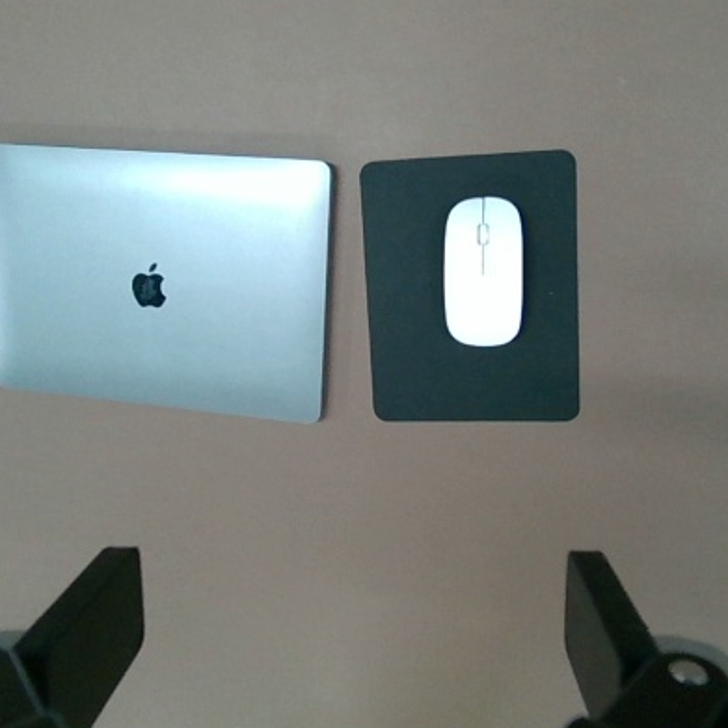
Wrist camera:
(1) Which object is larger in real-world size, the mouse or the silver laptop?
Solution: silver laptop
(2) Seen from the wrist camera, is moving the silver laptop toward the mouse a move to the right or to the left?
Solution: right
